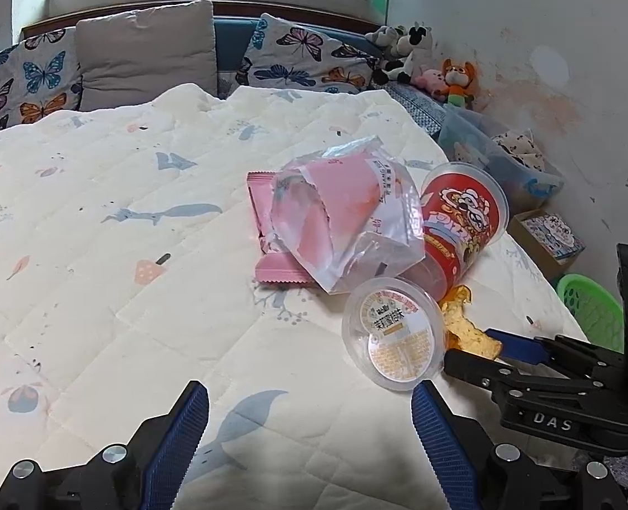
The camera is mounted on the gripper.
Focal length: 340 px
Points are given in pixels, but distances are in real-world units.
- Measure the straight-line distance from the spot at pixel (174, 248) to the spot at pixel (125, 388). A rough figure will do.
- 5in
- Tell me the distance between the camera and the spot at pixel (238, 298). A rough figure will do.
- 9in
- Quick one: depth of the spot at pixel (380, 421)? A rough figure will do.
- 7in
- Estimate, in the real 3D scene, the distance from the spot at pixel (304, 81) to the spot at pixel (71, 123). A rough figure will do.
- 47in
